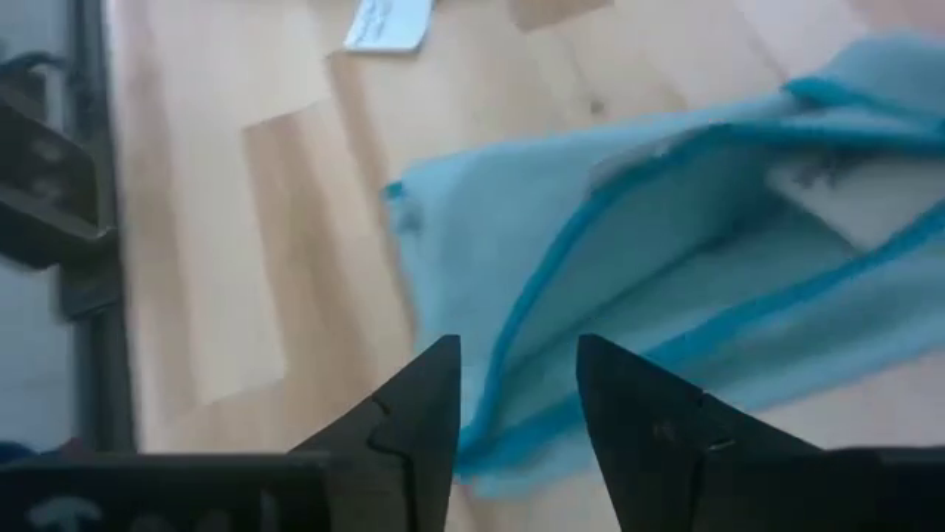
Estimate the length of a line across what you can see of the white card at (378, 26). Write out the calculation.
Physical span ≈ 3.6 cm
Endpoints: (350, 26), (427, 26)
Span in the image = 427 − 350 = 77 px
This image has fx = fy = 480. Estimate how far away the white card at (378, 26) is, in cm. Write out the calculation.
Distance = focal length × physical span / span in the image = 480 × 3.6 / 77 = 22.4 cm
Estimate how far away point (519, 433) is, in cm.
14.7
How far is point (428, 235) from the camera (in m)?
0.170
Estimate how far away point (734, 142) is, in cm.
14.8
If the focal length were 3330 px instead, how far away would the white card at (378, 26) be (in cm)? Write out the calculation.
Distance = focal length × physical span / span in the image = 3330 × 3.6 / 77 = 155.7 cm
